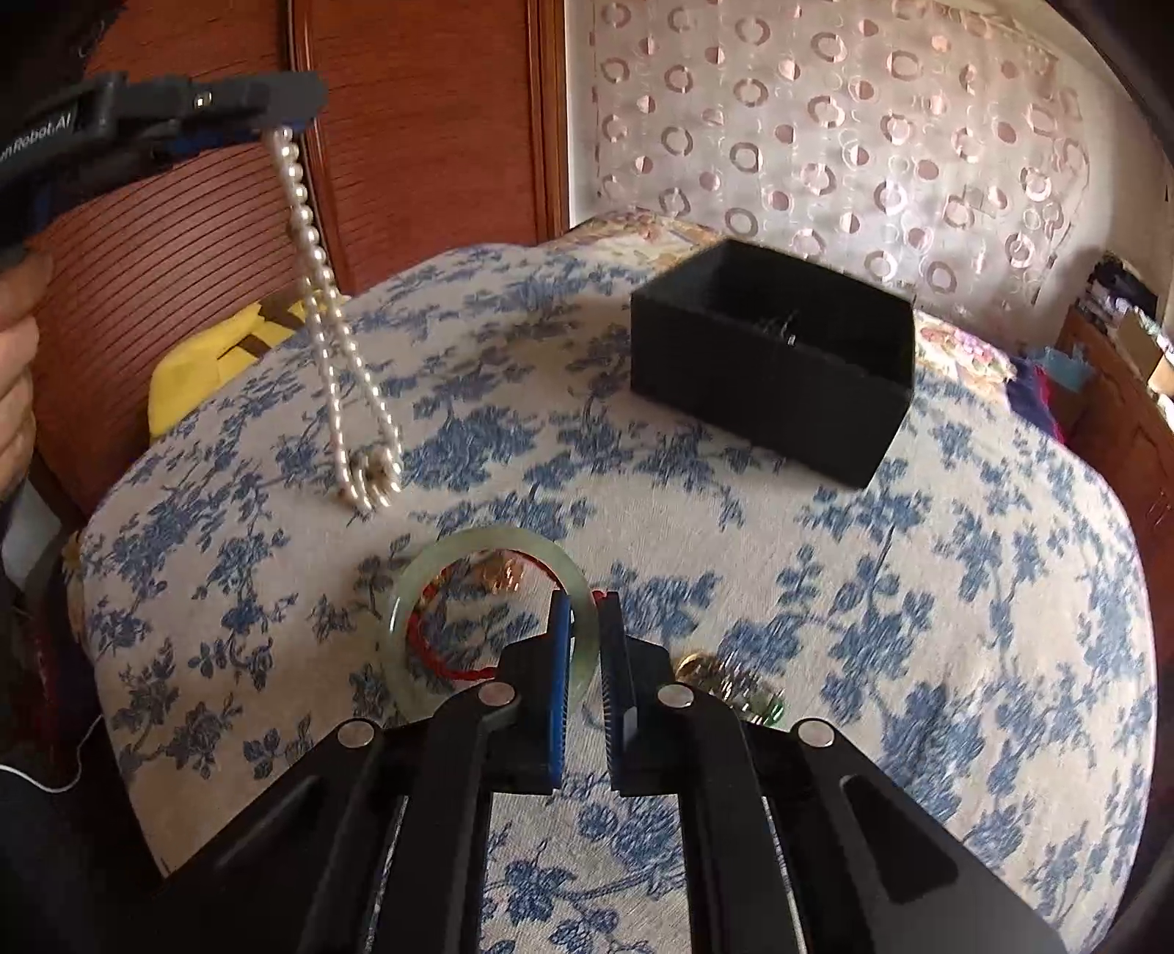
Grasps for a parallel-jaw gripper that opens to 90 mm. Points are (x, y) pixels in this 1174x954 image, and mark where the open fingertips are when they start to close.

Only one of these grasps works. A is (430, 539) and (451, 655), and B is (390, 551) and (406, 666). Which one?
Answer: A

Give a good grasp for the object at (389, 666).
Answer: [[384, 588], [449, 632]]

